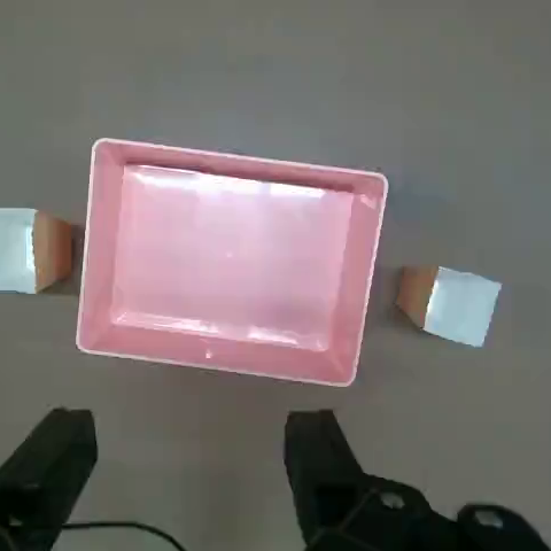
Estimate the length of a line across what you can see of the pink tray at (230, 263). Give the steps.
True span ≈ 32.1 cm
Edge pixels: (85, 244), (370, 281)
Apparent span = √((370 - 85)² + (281 - 244)²) = 287 px
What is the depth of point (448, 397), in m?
0.606
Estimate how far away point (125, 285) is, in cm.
59.9
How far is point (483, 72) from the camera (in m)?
0.546
